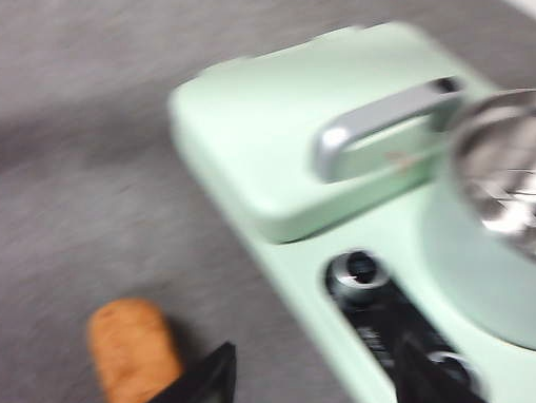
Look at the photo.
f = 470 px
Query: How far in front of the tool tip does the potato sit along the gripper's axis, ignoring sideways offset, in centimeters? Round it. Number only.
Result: 14
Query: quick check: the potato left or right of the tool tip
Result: left
